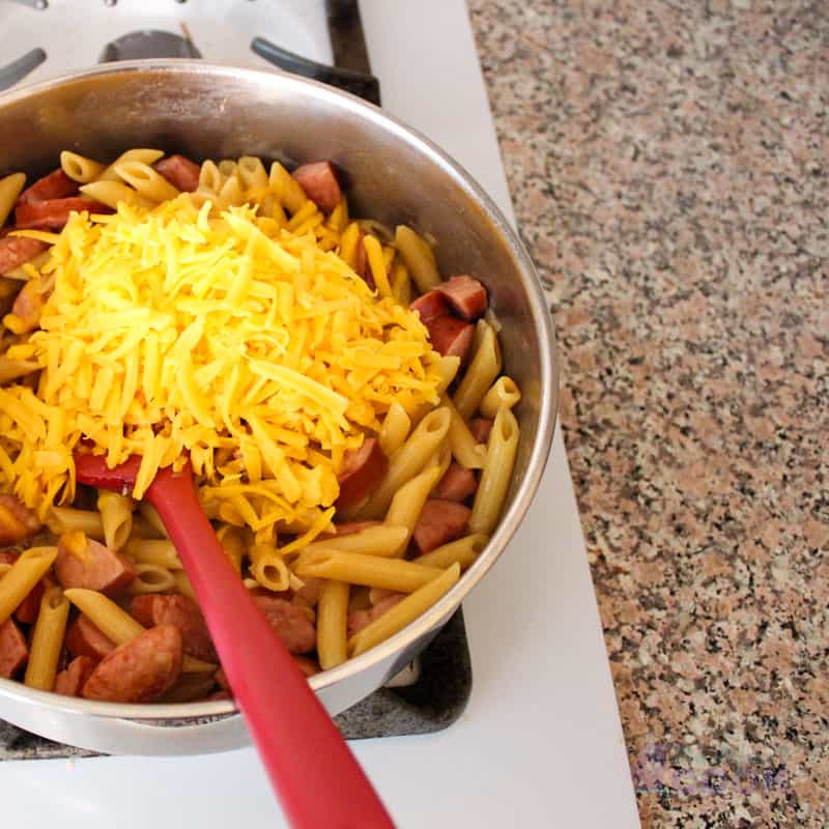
Seen from the camera, the shredded cheddar cheese lies at a depth of 60.2cm.
The estimated width of the penne pasta near 365,571 is 1.1cm.
The length of the penne pasta near 365,571 is about 5.2cm.
The span of the sliced sausage near 138,667 along its longest direction is 3.8cm.
The width across the shredded cheddar cheese works out to 16.6cm.
The sliced sausage near 138,667 appears at a camera distance of 54.4cm.
